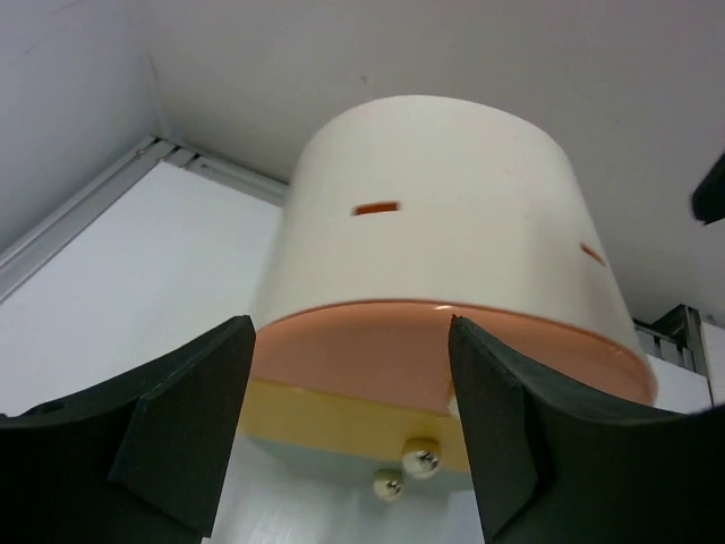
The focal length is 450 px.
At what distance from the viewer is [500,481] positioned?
0.307 ft

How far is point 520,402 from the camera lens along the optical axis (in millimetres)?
81

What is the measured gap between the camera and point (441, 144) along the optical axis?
24.1 cm

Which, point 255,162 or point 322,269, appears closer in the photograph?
point 322,269

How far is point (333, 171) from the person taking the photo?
0.24 metres

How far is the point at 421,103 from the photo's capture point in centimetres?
26.7

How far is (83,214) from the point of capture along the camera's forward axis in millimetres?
473

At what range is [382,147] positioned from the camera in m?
0.24

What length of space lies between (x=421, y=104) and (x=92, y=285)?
353mm

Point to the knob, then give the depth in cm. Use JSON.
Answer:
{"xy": [421, 458], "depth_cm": 24.7}

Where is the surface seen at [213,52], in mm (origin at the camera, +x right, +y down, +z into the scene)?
(-176, -252, 505)

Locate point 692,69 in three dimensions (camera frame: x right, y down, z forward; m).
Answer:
(0.281, -0.175, 0.380)

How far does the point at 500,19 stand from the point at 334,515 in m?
0.44

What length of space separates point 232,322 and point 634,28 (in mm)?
417

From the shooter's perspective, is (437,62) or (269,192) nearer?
(437,62)

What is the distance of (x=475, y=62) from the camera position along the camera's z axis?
0.43 metres

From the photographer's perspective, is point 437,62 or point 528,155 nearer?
point 528,155

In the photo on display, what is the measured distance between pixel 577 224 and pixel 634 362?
8.0cm
